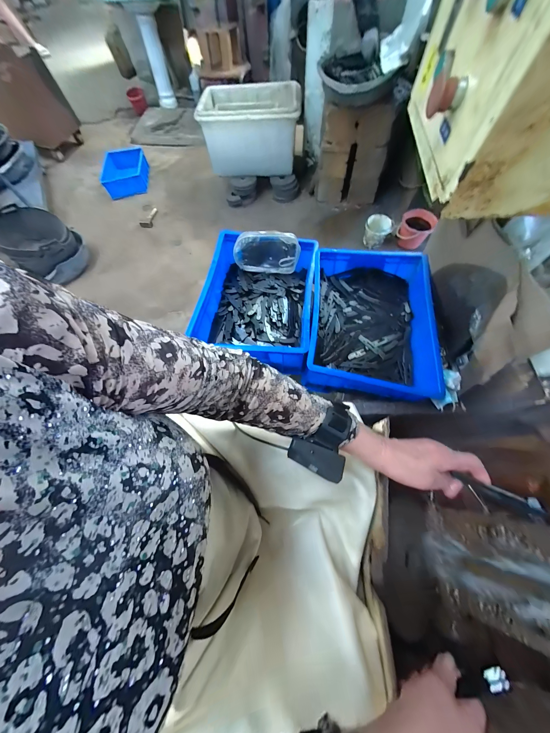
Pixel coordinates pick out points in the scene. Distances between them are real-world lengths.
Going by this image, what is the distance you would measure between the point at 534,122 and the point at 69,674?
56.8 centimetres

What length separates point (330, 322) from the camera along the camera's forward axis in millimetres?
660

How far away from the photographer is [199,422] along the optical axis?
0.366 meters

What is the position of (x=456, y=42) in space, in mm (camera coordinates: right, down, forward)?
(227, -407, 291)

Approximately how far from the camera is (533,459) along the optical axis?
35.2 cm

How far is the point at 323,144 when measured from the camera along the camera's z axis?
5.636 ft

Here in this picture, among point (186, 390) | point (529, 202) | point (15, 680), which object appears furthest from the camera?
point (529, 202)

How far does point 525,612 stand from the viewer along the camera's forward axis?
1.040 feet

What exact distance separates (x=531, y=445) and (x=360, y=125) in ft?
6.662

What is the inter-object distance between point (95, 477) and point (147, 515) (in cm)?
5.0

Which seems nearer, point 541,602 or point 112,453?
point 112,453

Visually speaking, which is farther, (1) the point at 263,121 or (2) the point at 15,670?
(1) the point at 263,121

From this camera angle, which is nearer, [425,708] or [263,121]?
[425,708]

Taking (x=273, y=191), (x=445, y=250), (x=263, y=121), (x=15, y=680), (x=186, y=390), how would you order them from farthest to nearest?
1. (x=273, y=191)
2. (x=263, y=121)
3. (x=445, y=250)
4. (x=186, y=390)
5. (x=15, y=680)

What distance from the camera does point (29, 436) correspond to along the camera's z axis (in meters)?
0.129

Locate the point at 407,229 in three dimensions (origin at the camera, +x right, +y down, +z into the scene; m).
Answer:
(0.919, -0.954, 1.617)

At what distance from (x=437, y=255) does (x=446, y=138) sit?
319mm

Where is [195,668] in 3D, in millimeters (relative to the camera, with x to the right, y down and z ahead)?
(-101, 387, 297)

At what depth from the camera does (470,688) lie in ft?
0.887

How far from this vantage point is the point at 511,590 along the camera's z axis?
0.338 metres

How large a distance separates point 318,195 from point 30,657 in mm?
2444

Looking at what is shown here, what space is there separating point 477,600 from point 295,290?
0.746 meters

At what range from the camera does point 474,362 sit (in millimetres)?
439
